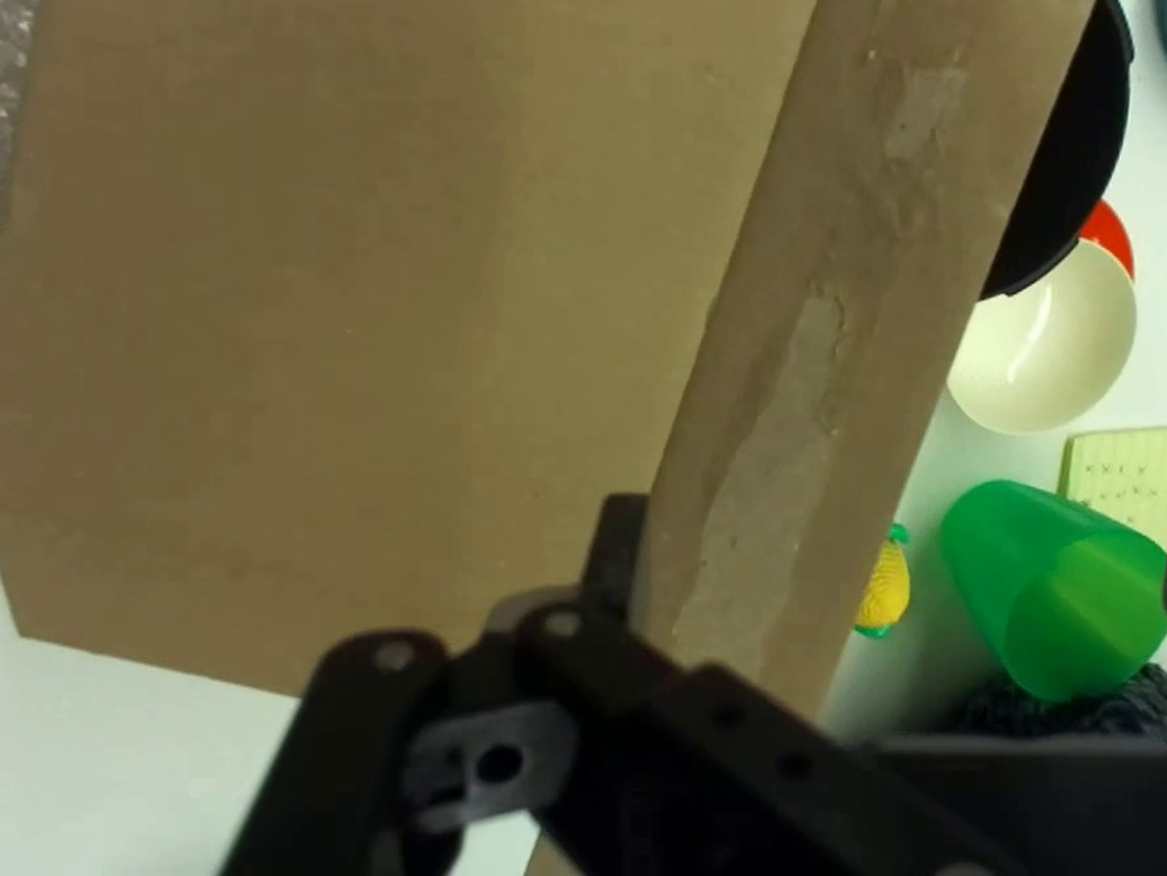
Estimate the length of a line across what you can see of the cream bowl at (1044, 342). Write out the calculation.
Real size ≈ 8.1 cm
Edge pixels: (956, 403), (1134, 297)
Size in the image = √((1134 - 956)² + (403 - 297)²) = 207 px
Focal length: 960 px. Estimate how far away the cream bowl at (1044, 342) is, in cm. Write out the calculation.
Distance from the camera = focal length · real size / size in the image = 960 · 8.1 / 207 = 37.6 cm
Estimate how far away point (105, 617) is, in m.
0.239
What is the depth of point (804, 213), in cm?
22.3
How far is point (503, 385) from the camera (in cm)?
23.6
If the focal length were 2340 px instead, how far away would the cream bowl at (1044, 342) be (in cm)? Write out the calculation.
Distance from the camera = focal length · real size / size in the image = 2340 · 8.1 / 207 = 91.6 cm
